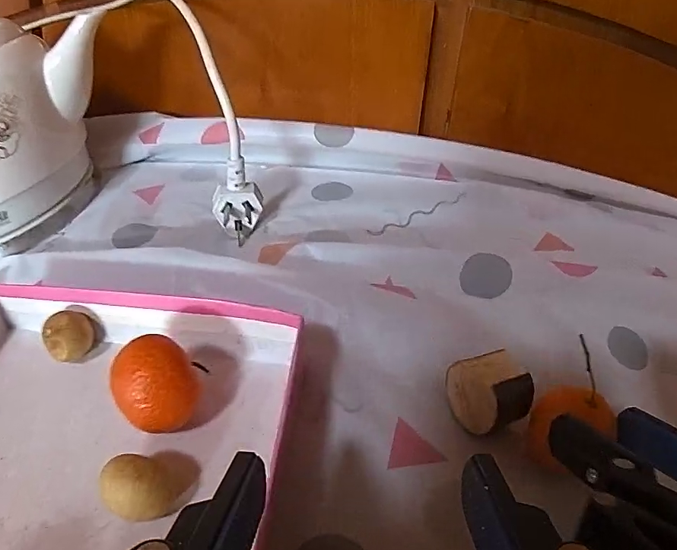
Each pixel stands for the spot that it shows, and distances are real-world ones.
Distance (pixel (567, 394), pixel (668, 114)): 0.317 m.
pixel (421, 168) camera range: 0.366 m.
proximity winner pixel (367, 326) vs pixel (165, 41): Pixel (367, 326).
